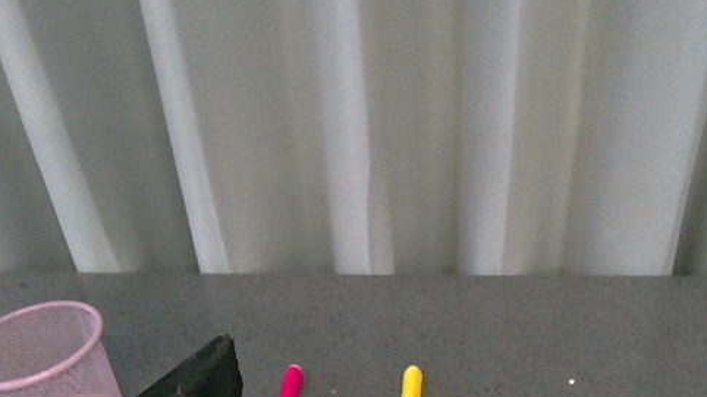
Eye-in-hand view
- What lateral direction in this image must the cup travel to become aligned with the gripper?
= right
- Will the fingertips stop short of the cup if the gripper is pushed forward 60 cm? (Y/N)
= N
